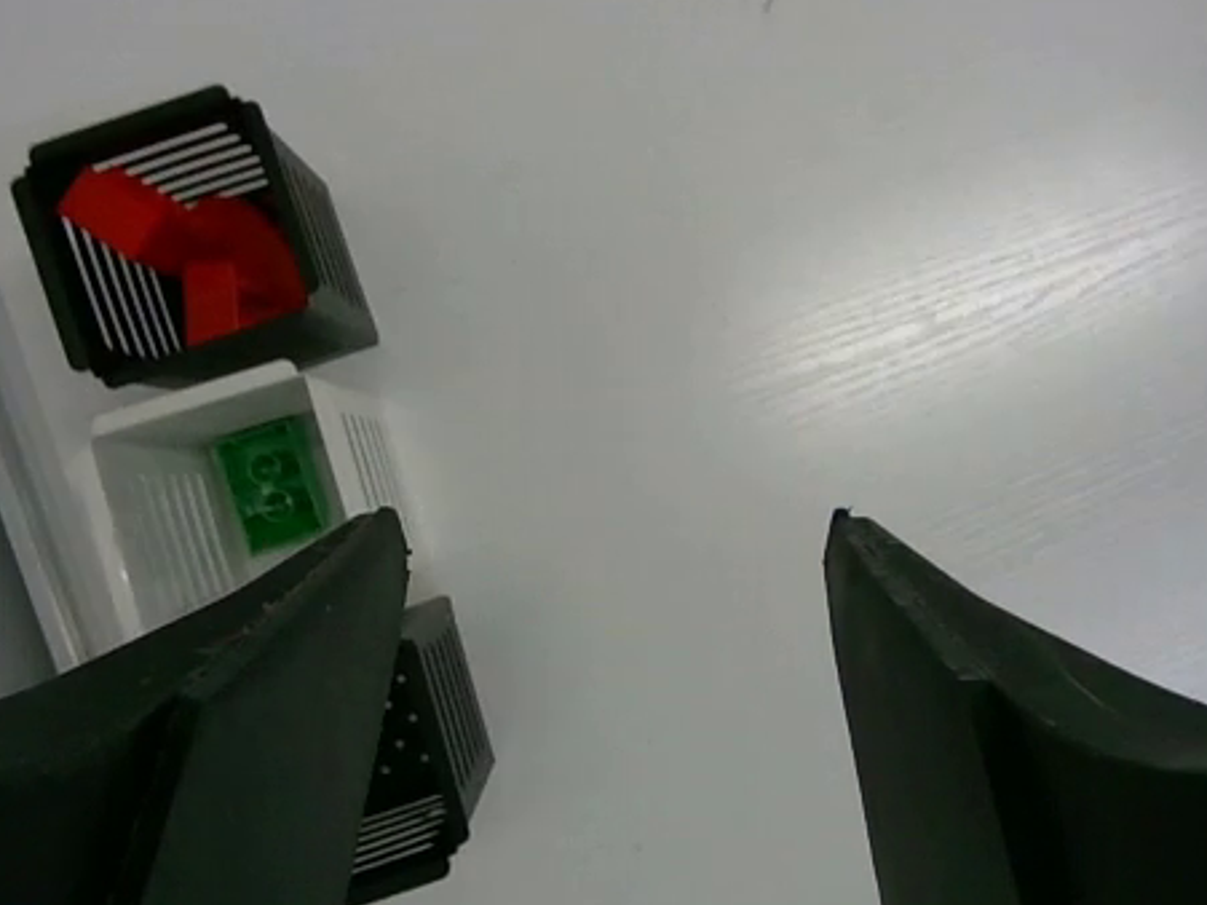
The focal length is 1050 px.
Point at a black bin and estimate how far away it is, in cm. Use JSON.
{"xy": [204, 143], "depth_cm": 36.5}
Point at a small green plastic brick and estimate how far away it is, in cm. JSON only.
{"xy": [268, 469], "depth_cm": 42.4}
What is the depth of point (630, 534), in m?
0.446
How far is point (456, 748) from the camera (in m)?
0.361
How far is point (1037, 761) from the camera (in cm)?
6.9
